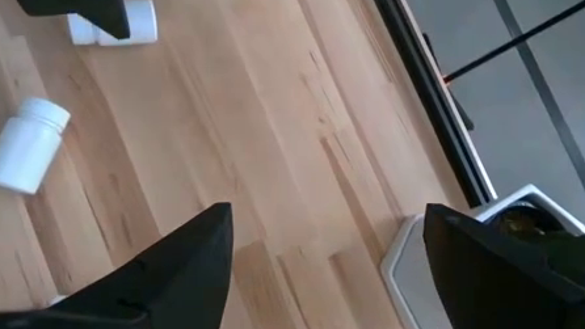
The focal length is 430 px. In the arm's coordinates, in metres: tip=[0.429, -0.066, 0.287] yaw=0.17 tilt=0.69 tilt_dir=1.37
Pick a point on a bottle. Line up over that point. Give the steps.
Bottle: at (20, 159)
Where the gripper would land: (212, 251)
Gap right in the image ≈ -0.152 m
Gap up in the image ≈ 0.063 m
Image right, in the arm's axes = (cos(yaw), sin(yaw)) = (cos(0.17), sin(0.17)) = (0.986, 0.169)
Image up, in the arm's axes = (-sin(yaw), cos(yaw)) = (-0.169, 0.986)
Move = gap right × image right + gap up × image up = -0.152 × (0.986, 0.169) + 0.063 × (-0.169, 0.986) = (-0.161, 0.036) m
Target = tip + move = (0.429, -0.066) + (-0.161, 0.036) = (0.268, -0.030) m
Distance to move = √((-0.161)² + 0.036²) = 0.165 m
Already lined up (within 0.02 m)? 0.165 ≥ 0.02, so no
